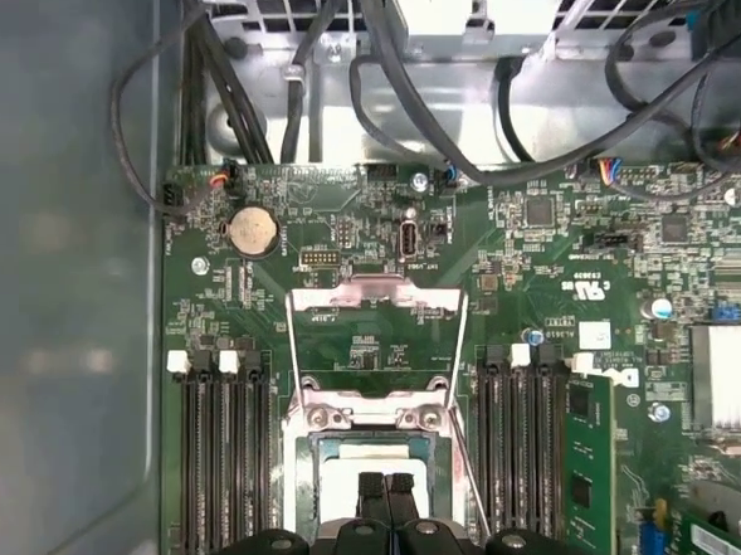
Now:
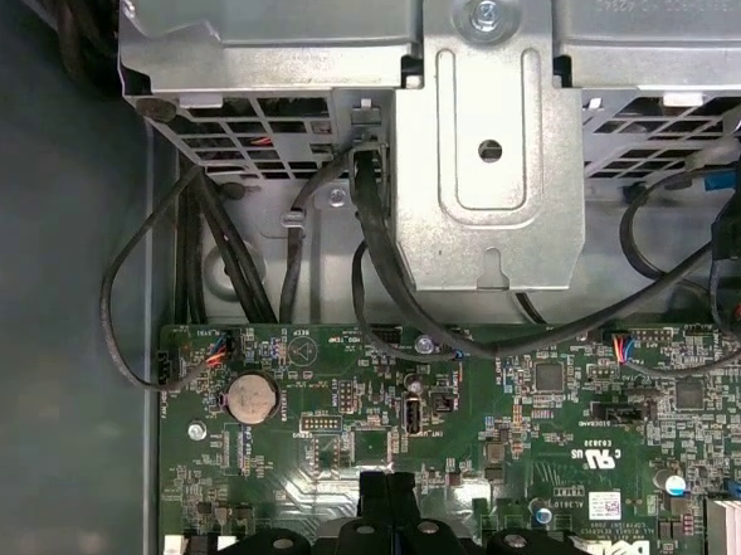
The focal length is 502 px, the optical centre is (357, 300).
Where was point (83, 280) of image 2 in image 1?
[95, 73]
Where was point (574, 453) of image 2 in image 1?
[564, 285]
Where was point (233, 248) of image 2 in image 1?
[236, 99]
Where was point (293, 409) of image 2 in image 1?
[293, 244]
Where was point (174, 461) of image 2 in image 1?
[177, 295]
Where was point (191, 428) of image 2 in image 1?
[195, 262]
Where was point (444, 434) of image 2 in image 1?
[439, 267]
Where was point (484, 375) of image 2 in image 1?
[477, 210]
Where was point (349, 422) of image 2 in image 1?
[347, 255]
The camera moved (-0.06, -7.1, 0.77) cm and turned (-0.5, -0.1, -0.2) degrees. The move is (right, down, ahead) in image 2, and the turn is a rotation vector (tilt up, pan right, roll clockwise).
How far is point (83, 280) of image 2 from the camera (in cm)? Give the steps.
Same point in image 1: (95, 73)
Lens distortion: small
With the camera's turn undone = (95, 73) rotated by (0.5, 0.1, 0.2) degrees = (96, 67)
Shift in y = 67 - 280 = -213 px
Pixels from centre = 67 - 300 = -233 px
Depth = (focal length * move down - pixels from centre * move ahead) / shift = (502 * (-7.1) - (-233) * 0.77) / (-213) = (-3564.2 - (-179.41)) / (-213) = -3384.79 / (-213) = 15.9 cm
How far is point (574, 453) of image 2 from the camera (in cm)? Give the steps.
Same point in image 1: (564, 285)
Lens distortion: small
With the camera's turn undone = (564, 285) rotated by (0.5, 0.1, 0.2) degrees = (565, 281)
Shift in y = 281 - 453 = -172 px
Pixels from centre = 281 - 300 = -19 px
Depth = (focal length * move down - pixels from centre * move ahead) / shift = (502 * (-7.1) - (-19) * 0.77) / (-172) = (-3564.2 - (-14.63)) / (-172) = -3549.57 / (-172) = 20.6 cm
